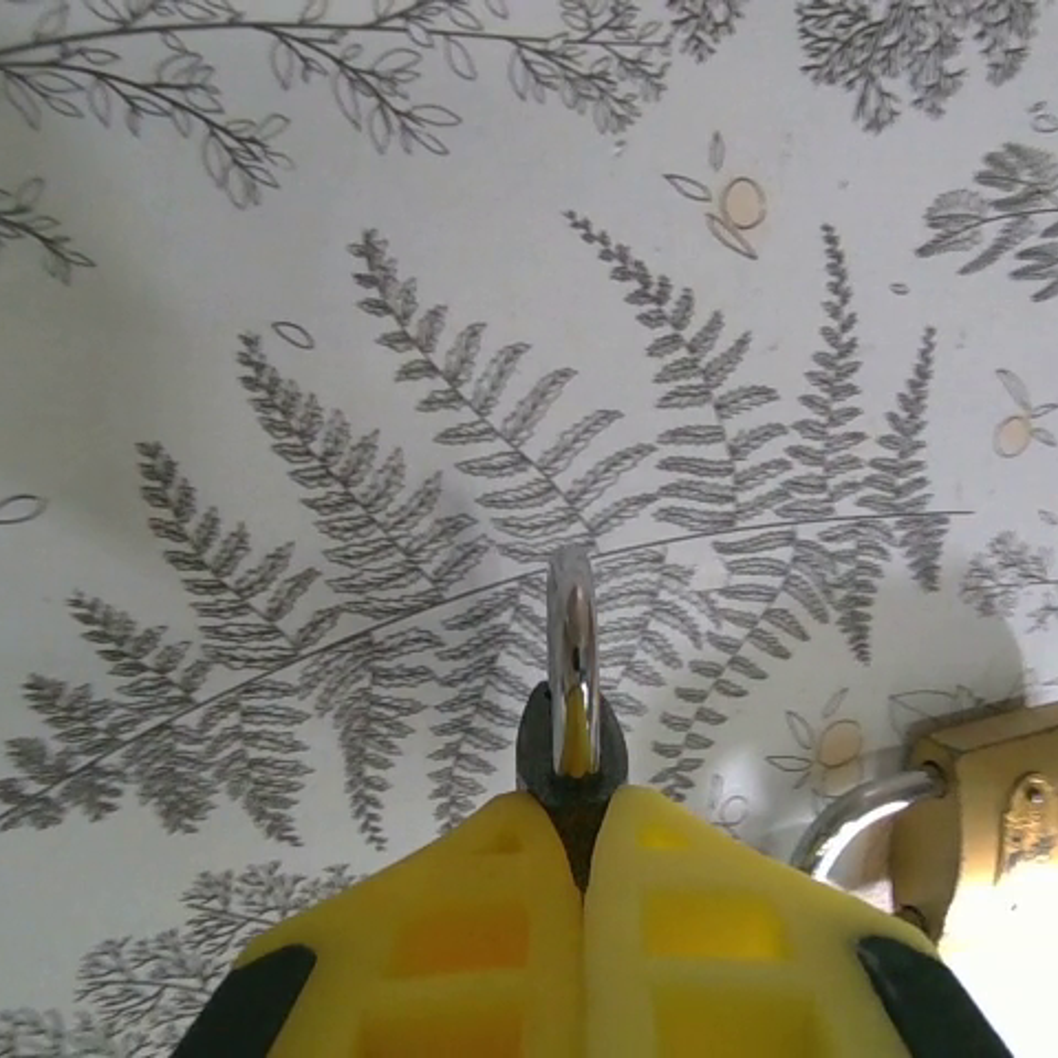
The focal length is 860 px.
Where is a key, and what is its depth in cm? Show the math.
Pixel: (571, 642)
Opposite edges: (566, 547), (578, 778)
Span in the image = sqrt((578 - 566)^2 + (778 - 547)^2) = 231 px
Real span ≈ 2.7 cm
Distance from the camera = focal length * real span / span in the image = 860 * 2.7 / 231 = 10.1 cm
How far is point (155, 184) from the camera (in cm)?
9.9
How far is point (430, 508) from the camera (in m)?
0.122
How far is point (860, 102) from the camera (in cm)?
13.1
